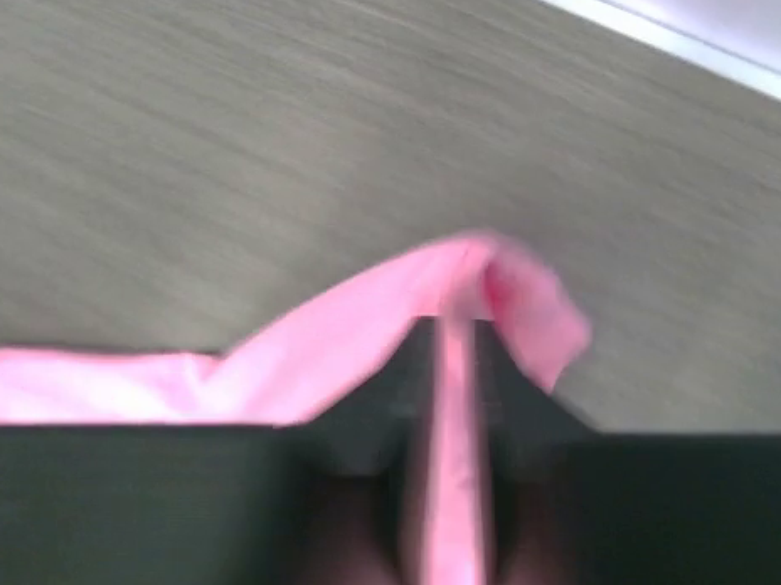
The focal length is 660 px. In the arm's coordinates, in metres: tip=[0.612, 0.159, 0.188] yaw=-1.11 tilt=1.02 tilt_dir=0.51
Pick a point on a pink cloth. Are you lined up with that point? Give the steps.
Pink cloth: at (313, 353)
Going straight down, the gripper lands at: (485, 341)
Offset right in the picture ~ -0.080 m
Offset up in the picture ~ -0.007 m
Picture right, in the arm's axes = (cos(yaw), sin(yaw)) = (cos(-1.11), sin(-1.11)) = (0.445, -0.896)
Picture up, in the arm's axes = (-sin(yaw), cos(yaw)) = (0.896, 0.445)
Move = offset right * picture right + offset up * picture up = -0.080 * (0.445, -0.896) + (-0.007) * (0.896, 0.445) = (-0.042, 0.069) m
New position = tip + move = (0.612, 0.159) + (-0.042, 0.069) = (0.570, 0.228) m
Length of the move = sqrt((-0.042)**2 + 0.069**2) = 0.081 m
Lined up (within 0.02 m)? 0.081 >= 0.02, so no
